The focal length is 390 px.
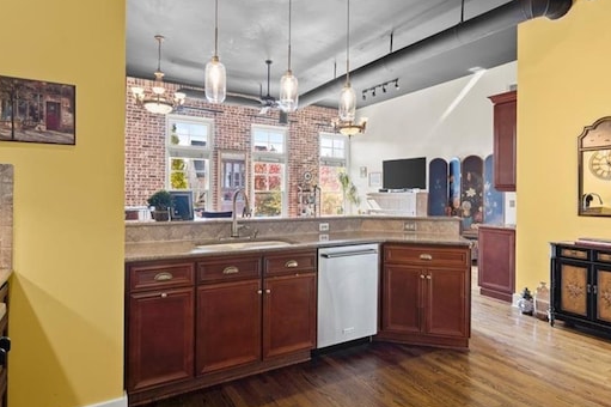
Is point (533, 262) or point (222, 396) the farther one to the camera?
point (533, 262)

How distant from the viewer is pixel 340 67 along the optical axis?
680 cm

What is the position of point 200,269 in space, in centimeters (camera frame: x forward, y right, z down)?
(250, -68, 42)

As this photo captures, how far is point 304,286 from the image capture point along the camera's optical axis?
9.66 ft

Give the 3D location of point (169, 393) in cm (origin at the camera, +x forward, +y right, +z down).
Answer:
(248, -86, 119)

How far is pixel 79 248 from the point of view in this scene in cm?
207

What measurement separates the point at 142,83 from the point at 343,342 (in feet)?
21.1

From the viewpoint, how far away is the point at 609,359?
10.3ft

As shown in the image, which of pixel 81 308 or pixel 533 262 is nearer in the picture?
pixel 81 308

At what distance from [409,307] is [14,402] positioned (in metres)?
2.70

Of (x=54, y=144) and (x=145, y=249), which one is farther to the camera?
(x=145, y=249)

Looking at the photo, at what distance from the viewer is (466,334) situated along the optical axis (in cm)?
322

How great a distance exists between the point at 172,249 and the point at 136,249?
0.24 m

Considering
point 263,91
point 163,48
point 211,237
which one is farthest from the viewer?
point 263,91

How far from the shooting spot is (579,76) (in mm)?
3895

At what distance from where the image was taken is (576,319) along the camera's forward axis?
3741 millimetres

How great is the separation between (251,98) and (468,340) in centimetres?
561

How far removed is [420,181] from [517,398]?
5.93 m

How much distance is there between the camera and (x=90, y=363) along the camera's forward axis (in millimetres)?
2114

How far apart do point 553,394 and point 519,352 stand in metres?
0.69

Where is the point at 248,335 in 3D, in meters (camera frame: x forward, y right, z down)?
(2.71, -0.40, 0.91)

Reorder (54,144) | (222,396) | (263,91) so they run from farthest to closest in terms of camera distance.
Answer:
(263,91) → (222,396) → (54,144)

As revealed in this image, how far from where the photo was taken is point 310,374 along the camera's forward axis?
2844 millimetres
